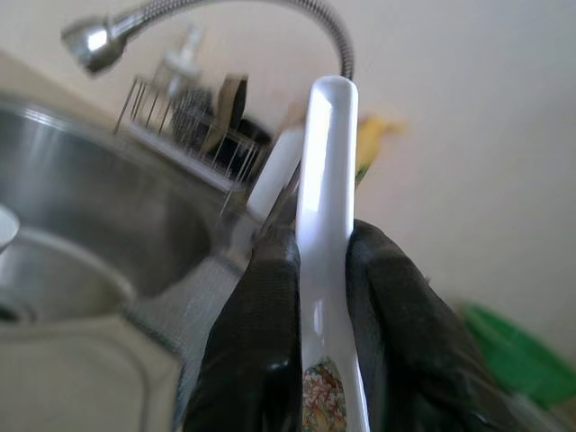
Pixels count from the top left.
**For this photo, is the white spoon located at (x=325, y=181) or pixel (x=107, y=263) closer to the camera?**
The white spoon located at (x=325, y=181).

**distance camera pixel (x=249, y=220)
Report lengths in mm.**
About 494 mm.

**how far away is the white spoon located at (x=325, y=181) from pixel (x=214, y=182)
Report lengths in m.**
About 0.409 m.

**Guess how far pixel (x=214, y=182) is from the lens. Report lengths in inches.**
About 19.5 in.

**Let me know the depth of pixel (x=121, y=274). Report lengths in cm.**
About 47.4 cm.

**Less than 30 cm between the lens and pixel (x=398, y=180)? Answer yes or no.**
No.

